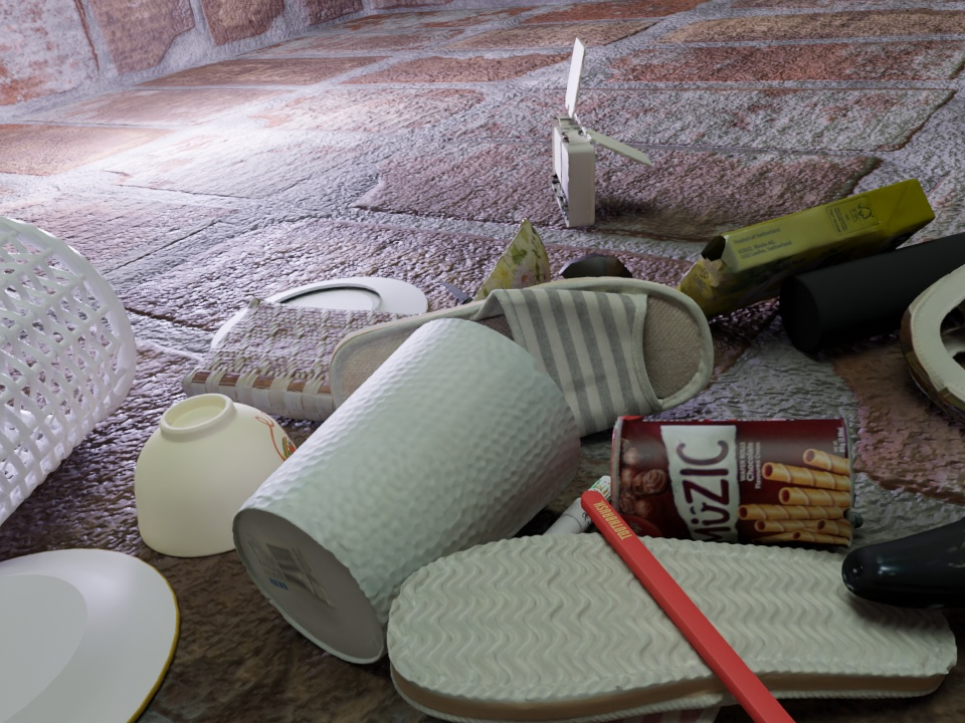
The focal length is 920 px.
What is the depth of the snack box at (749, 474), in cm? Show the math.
Edge pixels: (611, 483), (854, 486)
True size ~ 13.1 cm
Size in the image = sqrt((854 - 611)**2 + (486 - 483)**2) = 243 px
Distance = focal length * true size / size in the image = 920 * 13.1 / 243 = 49.6 cm
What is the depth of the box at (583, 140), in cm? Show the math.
Edge pixels: (576, 39), (650, 166)
True size ~ 16.4 cm
Size in the image = sqrt((650 - 576)**2 + (166 - 39)**2) = 147 px
Distance = focal length * true size / size in the image = 920 * 16.4 / 147 = 102.6 cm
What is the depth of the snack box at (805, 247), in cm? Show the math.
Edge pixels: (678, 288), (929, 202)
True size ~ 21.4 cm
Size in the image = sqrt((929 - 678)**2 + (288 - 202)**2) = 265 px
Distance = focal length * true size / size in the image = 920 * 21.4 / 265 = 74.3 cm
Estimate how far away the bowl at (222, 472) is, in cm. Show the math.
Edge pixels: (246, 404), (156, 551)
True size ~ 11.7 cm
Size in the image = sqrt((246 - 156)**2 + (551 - 404)**2) = 172 px
Distance = focal length * true size / size in the image = 920 * 11.7 / 172 = 62.6 cm
